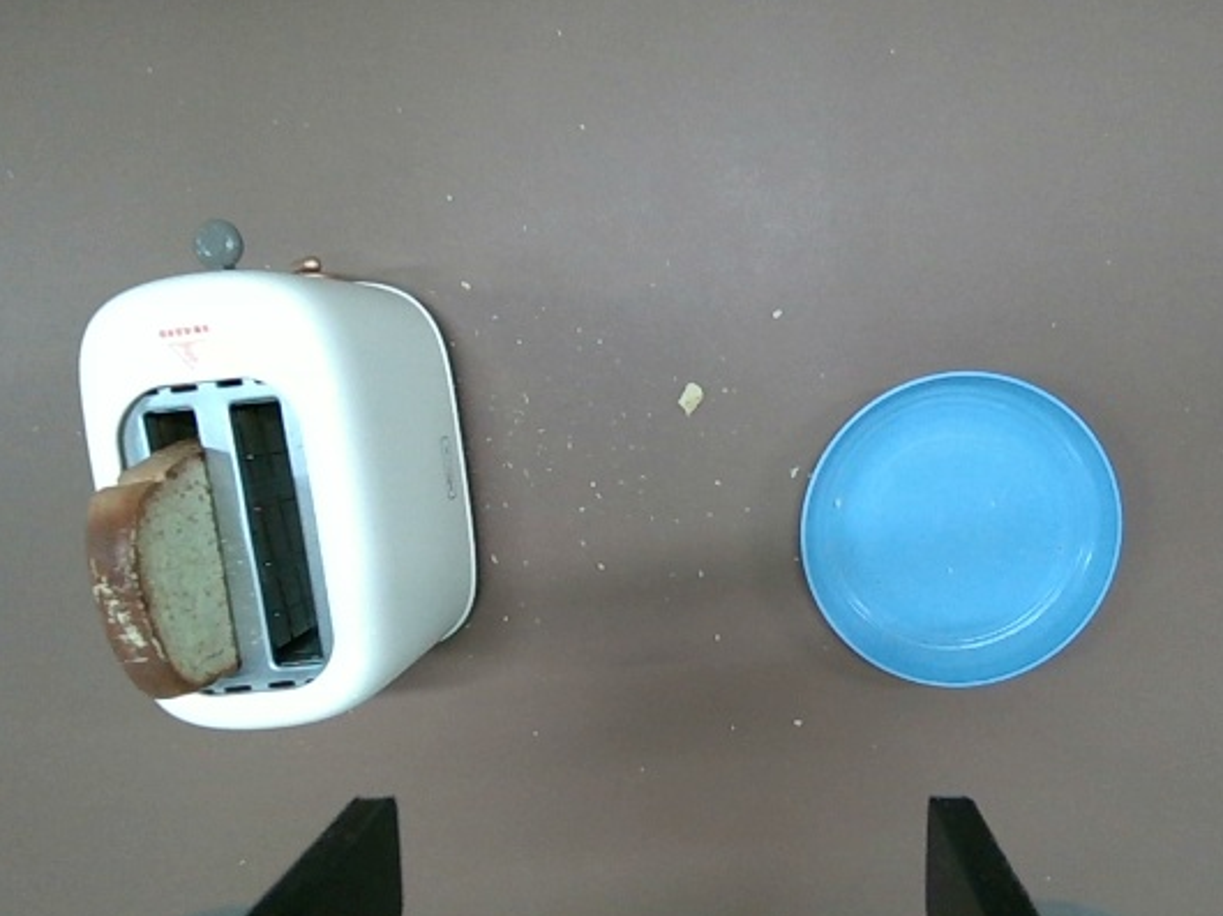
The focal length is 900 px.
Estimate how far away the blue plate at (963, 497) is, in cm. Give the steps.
Physical size ≈ 19.8 cm
Edge pixels: (848, 642), (1074, 415)
Apparent size = √((1074 − 848)² + (642 − 415)²) = 320 px
Depth = focal length × physical size / apparent size = 900 × 19.8 / 320 = 55.7 cm
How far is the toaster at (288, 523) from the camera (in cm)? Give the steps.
Physical size ≈ 21.5 cm
Edge pixels: (246, 269), (321, 718)
Apparent size = √((321 − 246)² + (718 − 269)²) = 455 px
Depth = focal length × physical size / apparent size = 900 × 21.5 / 455 = 42.5 cm
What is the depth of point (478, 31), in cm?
53.9
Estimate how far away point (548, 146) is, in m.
0.55
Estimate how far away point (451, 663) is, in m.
0.59
